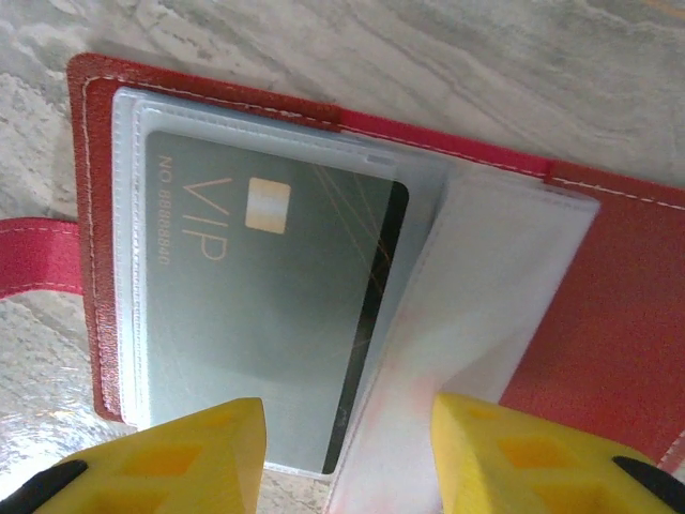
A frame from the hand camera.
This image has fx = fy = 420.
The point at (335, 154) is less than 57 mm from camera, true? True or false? False.
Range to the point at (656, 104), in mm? Approximately 80 mm.
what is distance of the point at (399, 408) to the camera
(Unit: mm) About 99 mm.
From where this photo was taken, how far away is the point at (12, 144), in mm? Around 99 mm.
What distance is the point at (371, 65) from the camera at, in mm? Close to 83 mm.
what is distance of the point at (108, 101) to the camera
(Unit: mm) Estimated at 89 mm.
